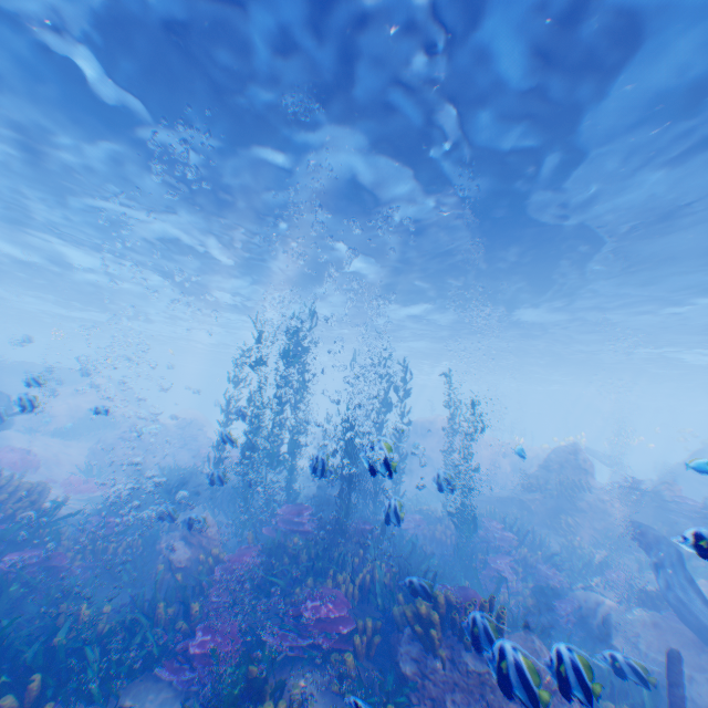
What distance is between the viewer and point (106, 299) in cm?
3123

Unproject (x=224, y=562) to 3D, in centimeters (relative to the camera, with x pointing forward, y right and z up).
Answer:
(848, -312, -500)

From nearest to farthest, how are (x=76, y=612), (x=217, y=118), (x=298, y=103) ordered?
(x=76, y=612)
(x=298, y=103)
(x=217, y=118)

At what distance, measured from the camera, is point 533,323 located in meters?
25.7

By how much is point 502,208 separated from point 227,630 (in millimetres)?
14339

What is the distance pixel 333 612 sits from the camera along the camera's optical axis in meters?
6.62

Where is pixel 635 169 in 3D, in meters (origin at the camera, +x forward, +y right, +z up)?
(10.38, 8.26, 5.40)

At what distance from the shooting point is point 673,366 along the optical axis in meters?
34.6

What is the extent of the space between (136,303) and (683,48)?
35865 millimetres

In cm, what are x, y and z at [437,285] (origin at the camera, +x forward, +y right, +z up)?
(2056, 485, 395)

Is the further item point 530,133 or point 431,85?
point 530,133

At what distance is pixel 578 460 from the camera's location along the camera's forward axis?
58.0 feet

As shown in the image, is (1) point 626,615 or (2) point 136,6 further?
(1) point 626,615

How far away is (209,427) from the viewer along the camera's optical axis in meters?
31.9

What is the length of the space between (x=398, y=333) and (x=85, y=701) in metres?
29.4

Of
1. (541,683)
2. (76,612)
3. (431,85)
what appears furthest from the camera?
(431,85)

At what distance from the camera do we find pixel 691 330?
77.5 ft

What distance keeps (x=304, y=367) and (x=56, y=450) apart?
1696 cm

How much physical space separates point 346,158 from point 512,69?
16.3 feet

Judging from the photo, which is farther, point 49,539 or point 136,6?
point 49,539

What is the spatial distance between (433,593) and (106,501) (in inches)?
534

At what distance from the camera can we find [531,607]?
10.9m

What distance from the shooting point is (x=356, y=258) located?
59.3 feet
